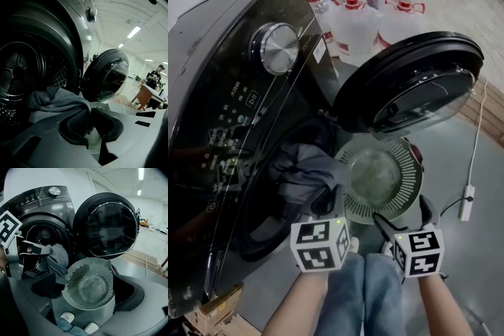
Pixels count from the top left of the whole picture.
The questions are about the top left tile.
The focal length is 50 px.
**The spot at pixel column 113, row 46 closer than 62 in to the lens?
[A] No
[B] Yes**
[A]

**The spot at pixel column 81, row 49 closer than 3 in to the lens?
[A] No
[B] Yes**
[A]

**The spot at pixel column 74, row 60 closer than 4 in to the lens?
[A] No
[B] Yes**
[A]

**The spot at pixel column 99, row 107 closer than 10 in to the lens?
[A] No
[B] Yes**
[A]

**The spot at pixel column 128, row 55 closer than 63 in to the lens?
[A] Yes
[B] No**
[B]

**The spot at pixel column 131, row 76 closer than 100 in to the lens?
[A] Yes
[B] No**
[B]

**I want to know how far the spot at pixel column 117, row 56 is from the camera.
[A] 8.5 in
[B] 2.4 in
[C] 4.5 in**
[A]

